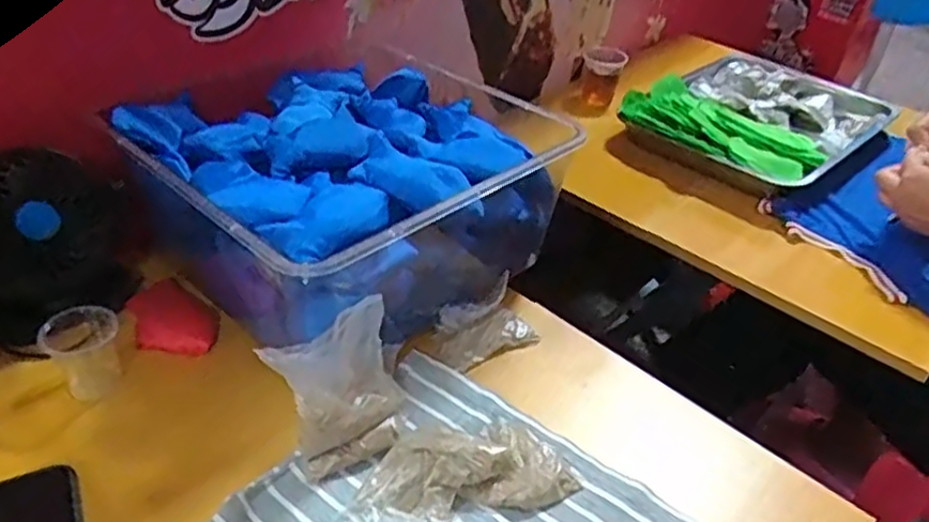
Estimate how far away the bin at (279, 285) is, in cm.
63.2
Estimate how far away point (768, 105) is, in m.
0.97
